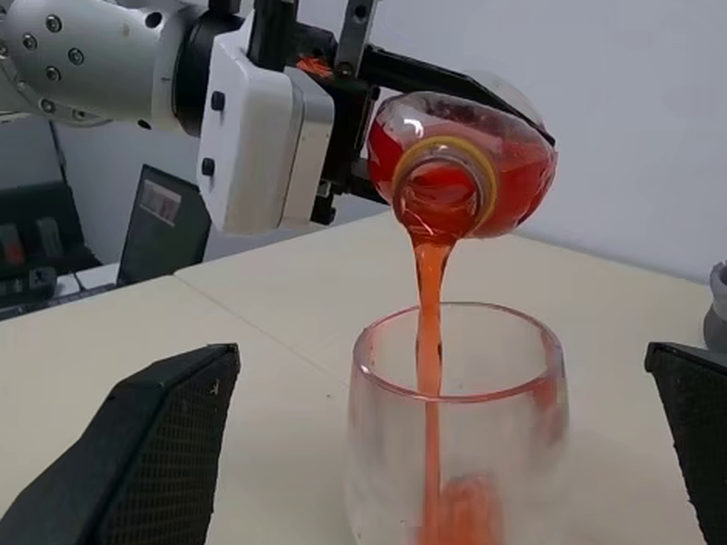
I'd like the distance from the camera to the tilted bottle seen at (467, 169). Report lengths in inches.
About 6.8 in

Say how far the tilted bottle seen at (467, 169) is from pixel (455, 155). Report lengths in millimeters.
About 5 mm

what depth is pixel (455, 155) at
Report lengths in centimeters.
About 17.1 cm

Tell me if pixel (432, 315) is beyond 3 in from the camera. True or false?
True

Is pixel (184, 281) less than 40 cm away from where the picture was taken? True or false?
False

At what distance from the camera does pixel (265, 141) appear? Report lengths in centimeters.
About 17.6 cm

